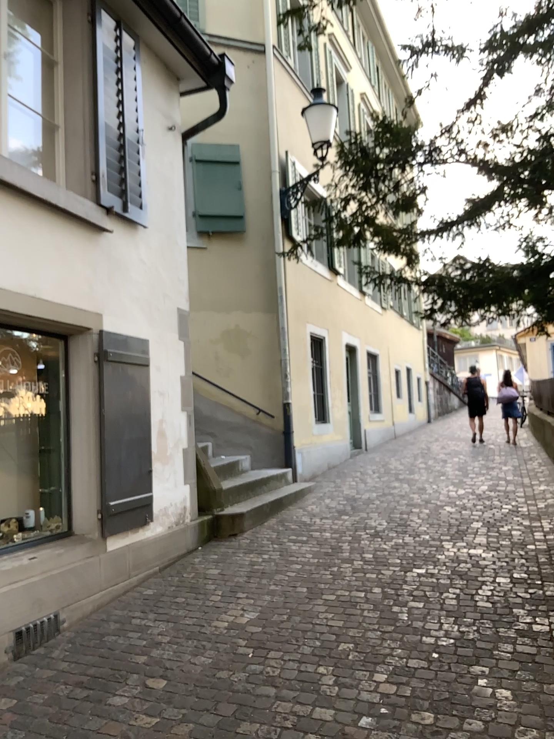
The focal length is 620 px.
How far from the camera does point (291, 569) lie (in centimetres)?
480

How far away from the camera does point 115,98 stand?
4750 mm

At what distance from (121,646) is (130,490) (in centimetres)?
124

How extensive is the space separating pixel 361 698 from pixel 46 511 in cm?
249

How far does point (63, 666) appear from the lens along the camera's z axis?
3299 millimetres

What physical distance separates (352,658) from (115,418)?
2.28 meters

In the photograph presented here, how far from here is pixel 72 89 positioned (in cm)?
452

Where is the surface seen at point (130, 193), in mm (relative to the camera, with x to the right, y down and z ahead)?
(-1141, -1338, 4785)

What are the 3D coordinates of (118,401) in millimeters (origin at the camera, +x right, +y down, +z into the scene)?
(-1160, 246, 4512)

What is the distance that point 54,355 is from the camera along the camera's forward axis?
13.9 feet

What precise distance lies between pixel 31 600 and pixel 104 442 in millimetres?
1169

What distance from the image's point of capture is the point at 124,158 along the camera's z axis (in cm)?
475

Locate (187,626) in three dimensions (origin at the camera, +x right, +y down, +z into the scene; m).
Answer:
(-0.55, 1.57, 3.78)

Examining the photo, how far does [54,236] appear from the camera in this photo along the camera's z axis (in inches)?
160

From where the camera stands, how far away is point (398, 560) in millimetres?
4898

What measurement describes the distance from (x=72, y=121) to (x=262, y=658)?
382cm

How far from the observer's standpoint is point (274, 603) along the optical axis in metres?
4.10
